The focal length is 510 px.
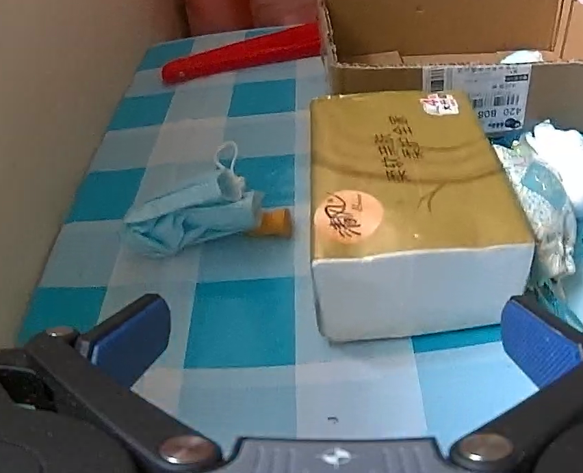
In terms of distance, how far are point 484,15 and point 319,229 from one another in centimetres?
30.6

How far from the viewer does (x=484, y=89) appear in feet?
1.02

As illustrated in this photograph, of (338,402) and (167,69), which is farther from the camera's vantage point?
(167,69)

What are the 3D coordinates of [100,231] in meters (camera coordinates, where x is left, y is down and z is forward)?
(0.129, -0.001, 0.328)

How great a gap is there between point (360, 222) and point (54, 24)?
0.28 meters

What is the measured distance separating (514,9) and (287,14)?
0.949 feet

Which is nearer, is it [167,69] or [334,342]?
[334,342]

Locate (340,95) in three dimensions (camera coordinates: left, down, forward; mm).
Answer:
(-31, -90, 316)

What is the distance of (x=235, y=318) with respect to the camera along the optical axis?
0.871 feet

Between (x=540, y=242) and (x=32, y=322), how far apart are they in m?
0.29

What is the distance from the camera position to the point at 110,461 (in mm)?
61

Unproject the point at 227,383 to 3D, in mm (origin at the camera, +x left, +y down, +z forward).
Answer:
(31, 71, 238)

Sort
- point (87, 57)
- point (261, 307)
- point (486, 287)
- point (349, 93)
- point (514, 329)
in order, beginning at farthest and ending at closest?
point (87, 57) → point (349, 93) → point (261, 307) → point (486, 287) → point (514, 329)

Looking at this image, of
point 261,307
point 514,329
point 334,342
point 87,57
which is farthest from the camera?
point 87,57

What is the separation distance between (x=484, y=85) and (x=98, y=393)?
1.006ft

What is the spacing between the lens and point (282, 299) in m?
0.27

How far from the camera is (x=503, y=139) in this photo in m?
0.34

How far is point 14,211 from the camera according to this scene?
28.1cm

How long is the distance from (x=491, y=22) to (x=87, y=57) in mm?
355

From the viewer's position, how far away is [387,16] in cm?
40.5

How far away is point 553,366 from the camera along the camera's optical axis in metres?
0.10

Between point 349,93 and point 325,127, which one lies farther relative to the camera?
point 349,93

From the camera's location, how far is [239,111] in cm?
41.3
